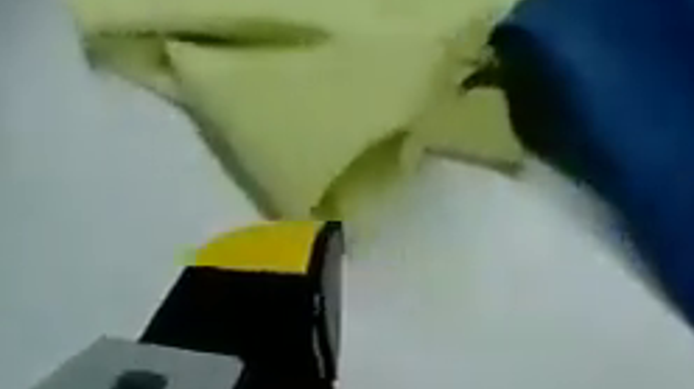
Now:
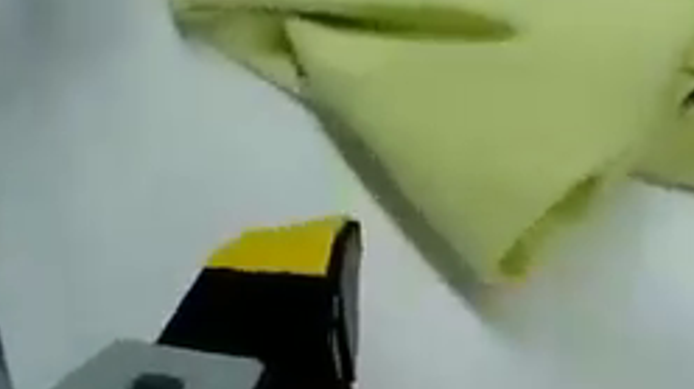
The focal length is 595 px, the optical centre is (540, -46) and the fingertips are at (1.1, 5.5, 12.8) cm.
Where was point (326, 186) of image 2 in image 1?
[206, 185]
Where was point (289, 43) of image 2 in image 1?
[171, 62]
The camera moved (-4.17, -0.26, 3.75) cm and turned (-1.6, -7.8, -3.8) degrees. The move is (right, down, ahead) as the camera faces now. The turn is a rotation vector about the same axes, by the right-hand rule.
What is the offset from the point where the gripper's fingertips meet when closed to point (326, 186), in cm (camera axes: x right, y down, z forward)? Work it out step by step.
Same point in image 1: (206, 185)
Lens distortion: too large to triangulate
Depth ≈ 18.1 cm
Right of the camera ≈ -7.2 cm
Down from the camera ≈ 7.8 cm
From the fingertips = (right, down, depth) - fingertips = (-7.2, 7.8, 18.1) - (1.1, 5.5, 12.8) = (-8.3, 2.3, 5.3) cm
Between the fingers? no
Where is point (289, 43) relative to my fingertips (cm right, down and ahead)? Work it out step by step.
Same point in image 1: (171, 62)
Lens distortion: too large to triangulate
Depth ≈ 23.1 cm
Right of the camera ≈ -10.5 cm
Down from the camera ≈ 3.7 cm
From the fingertips = (right, down, depth) - fingertips = (-10.5, 3.7, 23.1) - (1.1, 5.5, 12.8) = (-11.6, -1.8, 10.3) cm
Between the fingers? no
